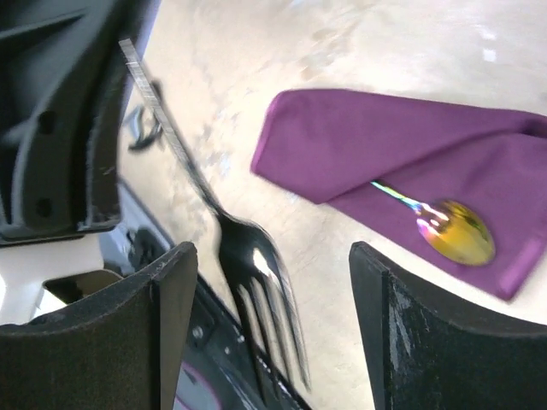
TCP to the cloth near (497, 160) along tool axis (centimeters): 10.8
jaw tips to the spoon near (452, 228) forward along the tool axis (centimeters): 8.7
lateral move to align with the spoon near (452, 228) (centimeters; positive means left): -13.8
